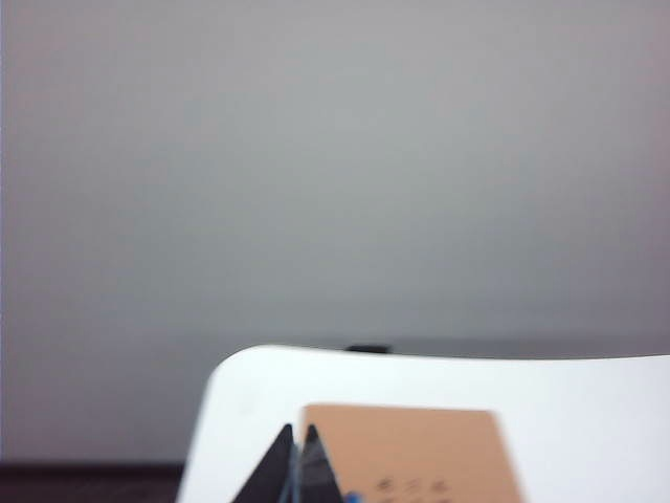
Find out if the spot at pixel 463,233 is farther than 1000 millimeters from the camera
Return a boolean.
False
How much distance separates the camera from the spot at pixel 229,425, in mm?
Approx. 419 millimeters
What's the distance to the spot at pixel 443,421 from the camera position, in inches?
Approx. 17.1 inches
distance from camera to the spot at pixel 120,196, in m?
Approx. 0.771 meters
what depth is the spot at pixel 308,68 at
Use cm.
Approx. 68.0 centimeters
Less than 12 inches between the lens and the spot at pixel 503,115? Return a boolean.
False
